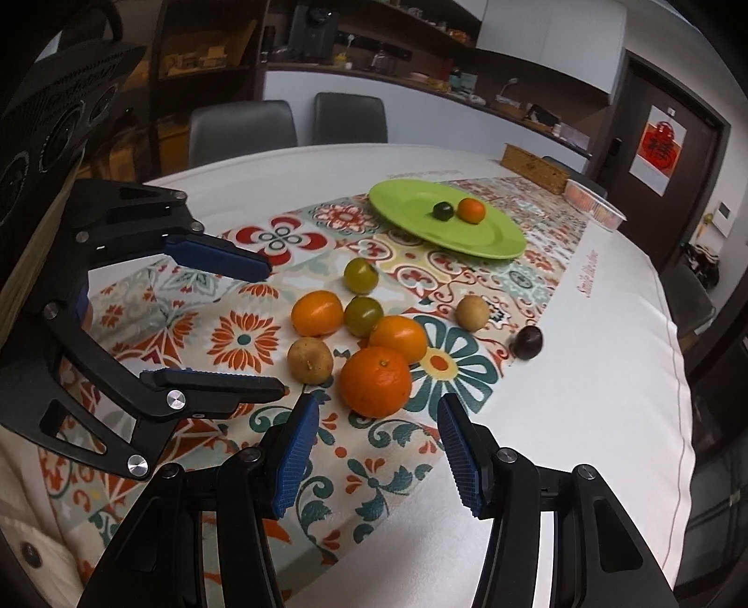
> To hide the small dark fruit located at (x=528, y=340), which half of the photo should you cover, the right or left?
right
> Putting the small dark fruit located at (x=528, y=340) and the big orange located at (x=375, y=383) in a lunchbox without changing their sideways order in the image, on which side does the small dark fruit located at (x=528, y=340) end up: right or left?
right
